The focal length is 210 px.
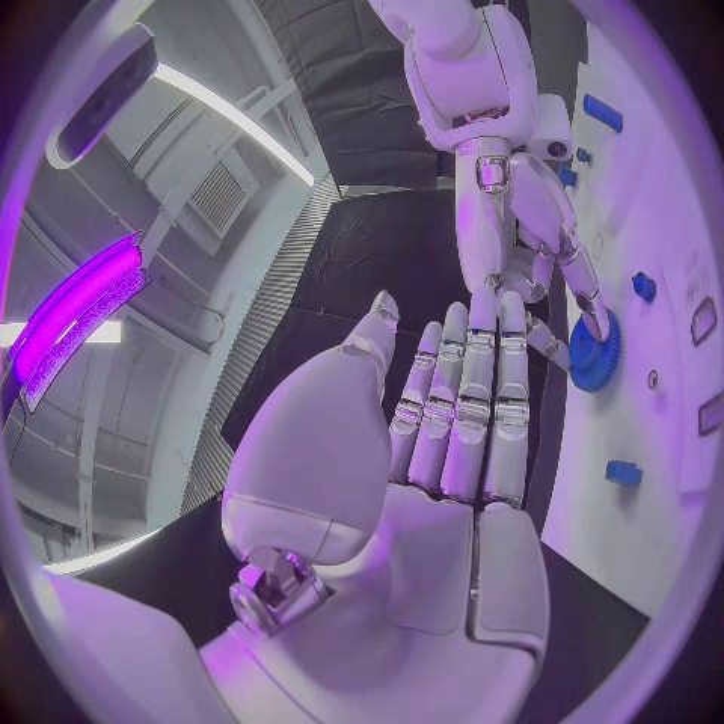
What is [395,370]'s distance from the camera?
78.6 centimetres

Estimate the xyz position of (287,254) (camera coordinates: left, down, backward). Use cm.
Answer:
(61.1, -69.4, -143.6)

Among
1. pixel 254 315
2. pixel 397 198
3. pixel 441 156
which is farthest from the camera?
pixel 254 315

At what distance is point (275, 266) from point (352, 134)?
0.951 m

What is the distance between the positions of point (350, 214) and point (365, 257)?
15.20 inches

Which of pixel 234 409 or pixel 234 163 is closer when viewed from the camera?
pixel 234 409

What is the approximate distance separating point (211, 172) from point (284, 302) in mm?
1282

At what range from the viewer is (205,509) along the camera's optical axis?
599mm

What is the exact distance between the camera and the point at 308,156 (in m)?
1.945

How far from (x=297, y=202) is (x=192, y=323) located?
1380mm

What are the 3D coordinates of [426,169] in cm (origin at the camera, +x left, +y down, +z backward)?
(-34.9, -90.3, -94.4)

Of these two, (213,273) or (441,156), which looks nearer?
(441,156)

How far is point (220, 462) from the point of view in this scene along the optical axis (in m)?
1.032

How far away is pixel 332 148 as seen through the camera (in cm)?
101.7

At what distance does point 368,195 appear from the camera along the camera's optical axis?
119.1cm

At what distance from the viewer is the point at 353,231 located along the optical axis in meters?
1.131

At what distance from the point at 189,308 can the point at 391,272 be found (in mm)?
1880

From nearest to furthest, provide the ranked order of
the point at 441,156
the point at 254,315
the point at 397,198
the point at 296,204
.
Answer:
the point at 441,156, the point at 397,198, the point at 254,315, the point at 296,204

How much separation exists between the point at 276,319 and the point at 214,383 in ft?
2.183

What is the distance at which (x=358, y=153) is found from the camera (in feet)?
3.290

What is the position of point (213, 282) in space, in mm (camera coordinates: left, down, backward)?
(1446, -625, -1561)

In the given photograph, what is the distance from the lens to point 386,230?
3.358 ft
